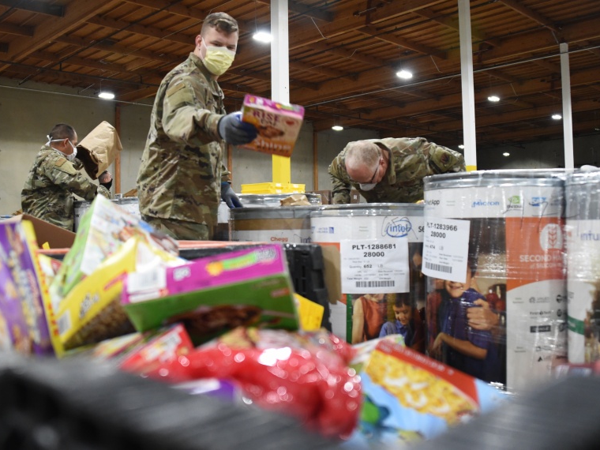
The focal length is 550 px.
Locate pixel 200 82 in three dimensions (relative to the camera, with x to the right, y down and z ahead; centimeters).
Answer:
(-45, -65, 252)

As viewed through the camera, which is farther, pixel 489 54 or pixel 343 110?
pixel 343 110

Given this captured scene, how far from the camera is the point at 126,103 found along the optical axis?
13.2m

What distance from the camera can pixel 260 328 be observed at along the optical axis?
0.82 metres

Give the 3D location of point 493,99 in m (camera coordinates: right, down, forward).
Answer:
(4.79, -3.11, 14.04)

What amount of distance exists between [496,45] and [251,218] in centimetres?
957

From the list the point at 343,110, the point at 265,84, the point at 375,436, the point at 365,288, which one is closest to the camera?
the point at 375,436

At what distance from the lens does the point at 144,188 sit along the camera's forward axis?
265 cm

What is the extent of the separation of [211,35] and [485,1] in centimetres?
671

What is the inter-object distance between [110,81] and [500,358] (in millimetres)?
11945

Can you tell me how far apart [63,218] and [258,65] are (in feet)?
23.3

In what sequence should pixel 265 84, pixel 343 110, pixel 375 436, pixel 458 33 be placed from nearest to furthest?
pixel 375 436, pixel 458 33, pixel 265 84, pixel 343 110

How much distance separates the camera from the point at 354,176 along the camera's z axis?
3093 millimetres

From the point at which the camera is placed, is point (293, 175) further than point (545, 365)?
Yes

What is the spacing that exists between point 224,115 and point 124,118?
473 inches

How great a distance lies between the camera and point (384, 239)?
5.47 feet

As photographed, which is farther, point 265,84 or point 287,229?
point 265,84

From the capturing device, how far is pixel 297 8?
26.3 feet

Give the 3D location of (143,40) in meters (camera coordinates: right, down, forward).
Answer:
(-2.74, -3.22, 9.54)

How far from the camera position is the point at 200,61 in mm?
2642

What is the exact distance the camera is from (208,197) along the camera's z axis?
2640 mm

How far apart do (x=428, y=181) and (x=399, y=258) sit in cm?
28

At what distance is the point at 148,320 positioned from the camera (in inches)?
31.7
